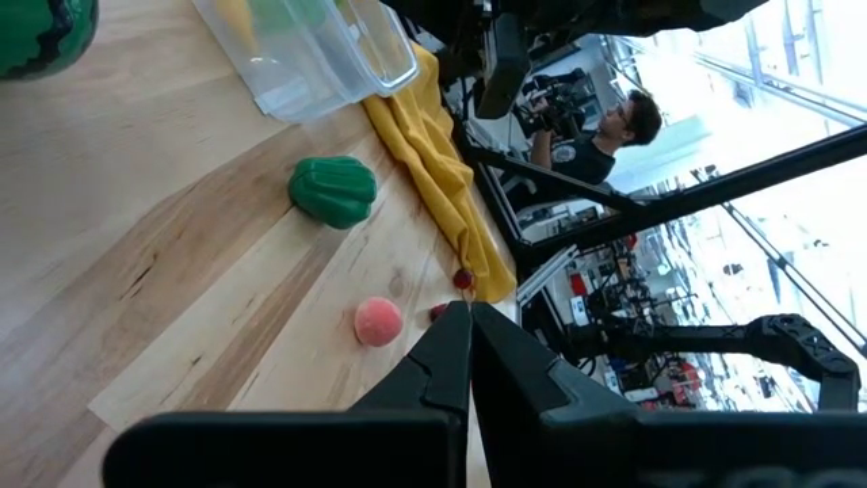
Input: Tell the distance of the fingers tips to the red ball seen at <377, 319>.
A: 18.9 in B: 12.2 in C: 7.9 in D: 29.2 in
Output: C
Input: From the fingertips, how far forward (along the gripper axis) is the yellow cloth seen at <411, 119>?
A: 2.2 in B: 16.8 in C: 4.4 in D: 8.6 in
Output: B
Input: Which vertical adjustment, up or down in the camera picture, aims the jaws straight at the yellow cloth seen at <411, 119>?
A: down B: up
Output: B
Input: Which direction and how far sideways to align the fingertips with the yellow cloth seen at <411, 119>?
A: right 1.6 in B: left 1.6 in
Output: B
